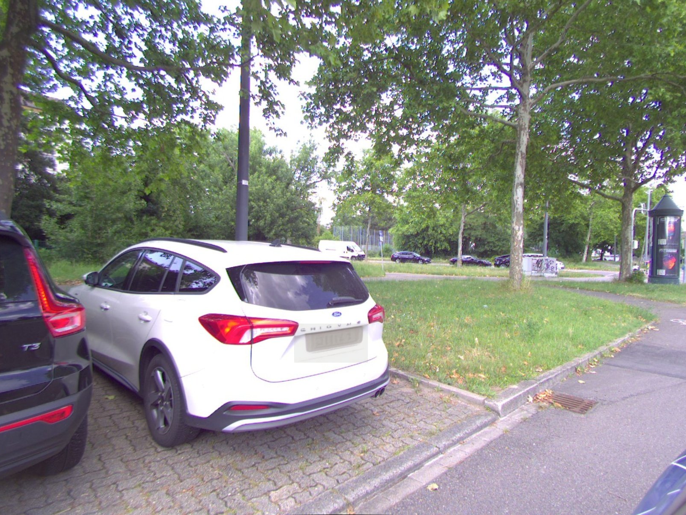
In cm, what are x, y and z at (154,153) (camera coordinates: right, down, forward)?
(-552, -294, 1245)

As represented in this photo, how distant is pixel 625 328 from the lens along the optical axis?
316 inches

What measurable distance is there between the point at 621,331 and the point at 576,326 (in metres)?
0.86

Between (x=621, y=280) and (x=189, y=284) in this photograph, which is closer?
(x=189, y=284)

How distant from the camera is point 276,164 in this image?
27.6 metres

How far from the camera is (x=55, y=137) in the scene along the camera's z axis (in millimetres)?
12185

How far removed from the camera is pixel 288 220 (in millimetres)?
28690

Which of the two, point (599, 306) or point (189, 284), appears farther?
point (599, 306)

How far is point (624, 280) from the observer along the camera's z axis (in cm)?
2049

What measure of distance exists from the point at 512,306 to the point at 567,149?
16855 millimetres

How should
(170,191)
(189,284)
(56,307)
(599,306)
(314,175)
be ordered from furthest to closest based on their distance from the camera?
1. (314,175)
2. (170,191)
3. (599,306)
4. (189,284)
5. (56,307)

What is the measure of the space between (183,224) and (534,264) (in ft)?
80.1

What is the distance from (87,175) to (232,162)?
1295 centimetres

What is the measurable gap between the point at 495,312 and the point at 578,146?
46.1 feet

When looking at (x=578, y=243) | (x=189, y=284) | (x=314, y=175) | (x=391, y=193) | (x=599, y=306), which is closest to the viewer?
(x=189, y=284)

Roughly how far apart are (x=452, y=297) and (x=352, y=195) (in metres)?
31.9

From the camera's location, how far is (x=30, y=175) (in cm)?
2209

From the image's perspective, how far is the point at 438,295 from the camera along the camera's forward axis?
11.2 m

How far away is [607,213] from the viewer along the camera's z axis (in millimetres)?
53255

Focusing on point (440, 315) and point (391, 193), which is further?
point (391, 193)

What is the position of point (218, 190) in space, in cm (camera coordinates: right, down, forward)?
(-793, -411, 2702)

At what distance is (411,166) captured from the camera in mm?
36115

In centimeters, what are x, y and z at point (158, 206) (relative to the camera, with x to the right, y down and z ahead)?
(-972, -260, 2238)
